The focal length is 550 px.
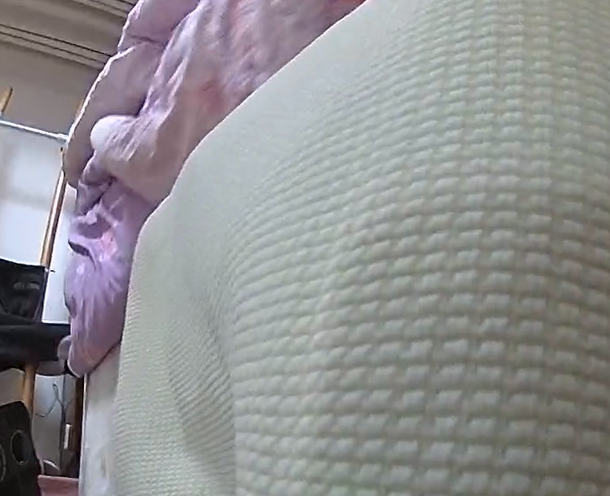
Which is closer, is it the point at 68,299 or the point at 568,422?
the point at 568,422

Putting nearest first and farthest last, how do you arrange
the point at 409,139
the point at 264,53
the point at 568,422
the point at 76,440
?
the point at 568,422 → the point at 409,139 → the point at 264,53 → the point at 76,440

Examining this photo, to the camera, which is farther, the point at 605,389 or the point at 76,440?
the point at 76,440

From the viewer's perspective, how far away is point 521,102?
6.9cm

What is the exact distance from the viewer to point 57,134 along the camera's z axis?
3001 mm

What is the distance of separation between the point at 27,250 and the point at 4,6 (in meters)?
1.528

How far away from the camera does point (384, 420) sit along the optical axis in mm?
61

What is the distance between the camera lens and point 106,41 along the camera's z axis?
314.2 centimetres

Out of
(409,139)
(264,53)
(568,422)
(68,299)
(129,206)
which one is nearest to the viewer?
(568,422)

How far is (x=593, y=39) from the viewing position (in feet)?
0.239

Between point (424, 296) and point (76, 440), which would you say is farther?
point (76, 440)

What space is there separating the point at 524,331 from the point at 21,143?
3293mm

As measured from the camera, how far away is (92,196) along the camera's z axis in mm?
1387

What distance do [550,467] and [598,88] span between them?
0.052 m

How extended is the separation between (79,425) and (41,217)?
1231mm

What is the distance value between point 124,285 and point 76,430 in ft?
4.165

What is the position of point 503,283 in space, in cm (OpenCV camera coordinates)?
(2.3, 0.4, 6.1)

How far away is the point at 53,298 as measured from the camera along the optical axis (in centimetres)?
236.8

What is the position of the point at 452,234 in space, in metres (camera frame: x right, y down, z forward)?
(0.018, -0.002, 0.065)

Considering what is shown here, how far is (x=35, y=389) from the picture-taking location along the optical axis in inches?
82.46

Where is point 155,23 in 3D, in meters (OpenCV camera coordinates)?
(-0.373, -0.563, 1.264)

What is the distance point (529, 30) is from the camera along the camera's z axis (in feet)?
0.243

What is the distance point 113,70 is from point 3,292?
1171mm
